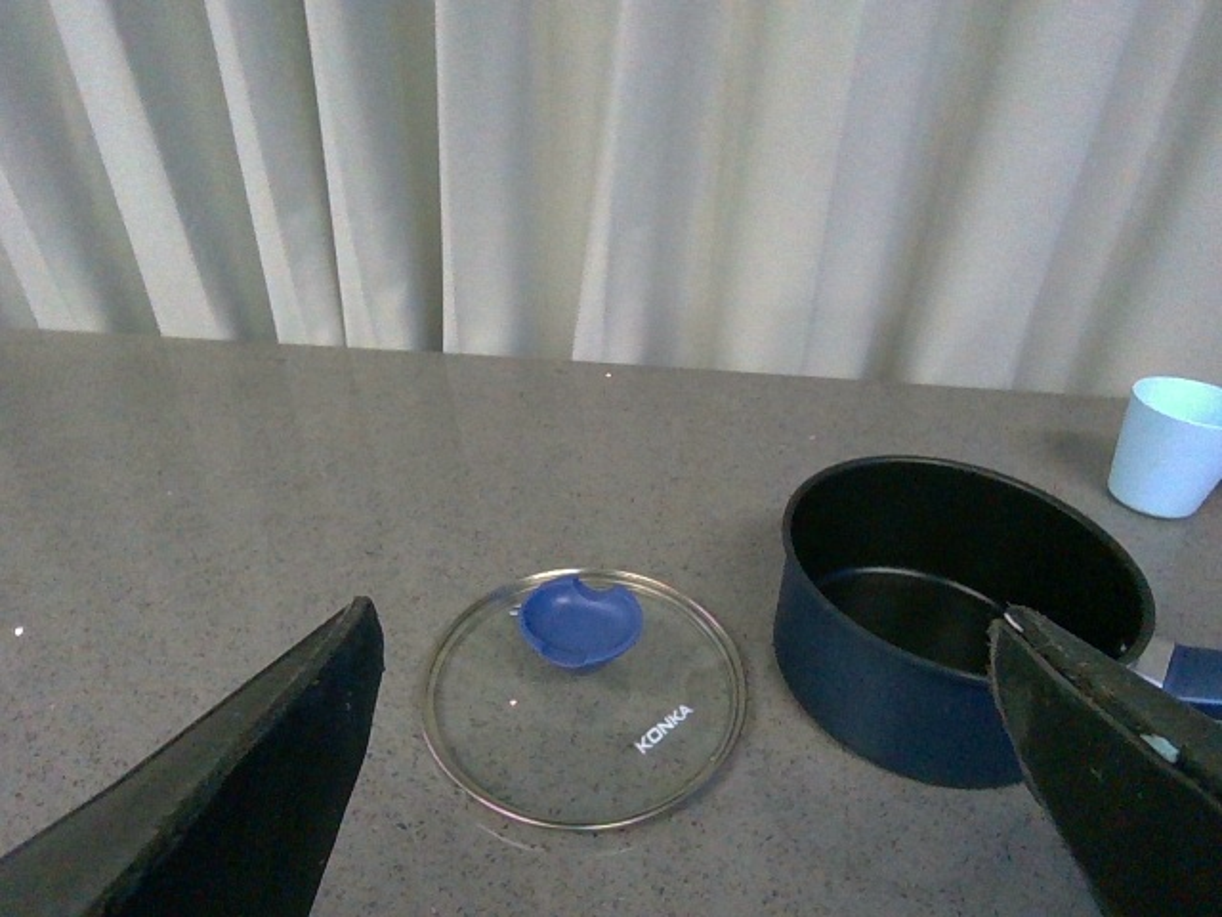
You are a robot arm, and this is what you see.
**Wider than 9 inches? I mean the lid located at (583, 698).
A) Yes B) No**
B

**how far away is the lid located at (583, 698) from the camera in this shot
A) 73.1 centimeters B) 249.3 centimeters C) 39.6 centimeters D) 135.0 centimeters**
C

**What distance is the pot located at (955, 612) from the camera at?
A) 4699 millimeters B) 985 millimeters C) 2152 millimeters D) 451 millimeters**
D

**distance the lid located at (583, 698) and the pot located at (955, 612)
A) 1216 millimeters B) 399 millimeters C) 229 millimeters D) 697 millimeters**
C

